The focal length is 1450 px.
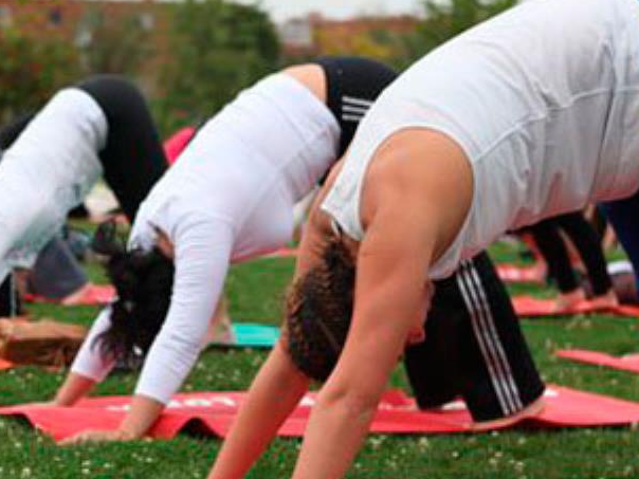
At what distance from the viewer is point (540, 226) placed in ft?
33.6

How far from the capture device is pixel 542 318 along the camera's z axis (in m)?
10.9

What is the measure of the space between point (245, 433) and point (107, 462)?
1054 millimetres

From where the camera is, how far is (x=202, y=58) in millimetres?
43613

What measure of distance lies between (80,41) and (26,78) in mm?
10212

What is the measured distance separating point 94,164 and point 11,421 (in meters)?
2.68

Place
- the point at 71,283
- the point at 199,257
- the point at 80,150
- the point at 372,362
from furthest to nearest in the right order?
the point at 71,283 > the point at 80,150 > the point at 199,257 > the point at 372,362

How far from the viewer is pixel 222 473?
14.6 ft

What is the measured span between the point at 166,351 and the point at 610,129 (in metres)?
2.14

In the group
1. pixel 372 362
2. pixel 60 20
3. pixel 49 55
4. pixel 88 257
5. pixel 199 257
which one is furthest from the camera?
pixel 60 20

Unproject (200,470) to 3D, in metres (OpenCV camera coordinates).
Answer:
(-0.44, 0.84, 5.29)

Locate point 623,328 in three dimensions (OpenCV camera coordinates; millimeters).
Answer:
(2117, 622, 10267)

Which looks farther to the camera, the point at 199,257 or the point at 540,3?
the point at 199,257

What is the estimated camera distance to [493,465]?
564 centimetres

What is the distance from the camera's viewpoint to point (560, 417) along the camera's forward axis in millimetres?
6588

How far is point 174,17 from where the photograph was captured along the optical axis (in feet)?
147

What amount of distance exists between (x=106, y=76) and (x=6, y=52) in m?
38.0

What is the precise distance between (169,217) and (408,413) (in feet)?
5.26

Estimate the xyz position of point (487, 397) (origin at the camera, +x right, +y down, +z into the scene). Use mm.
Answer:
(734, 692, 6404)

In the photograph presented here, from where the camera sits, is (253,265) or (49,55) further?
(49,55)

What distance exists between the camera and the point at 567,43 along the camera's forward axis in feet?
13.5

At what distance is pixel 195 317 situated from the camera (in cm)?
564

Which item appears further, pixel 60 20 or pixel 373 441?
pixel 60 20
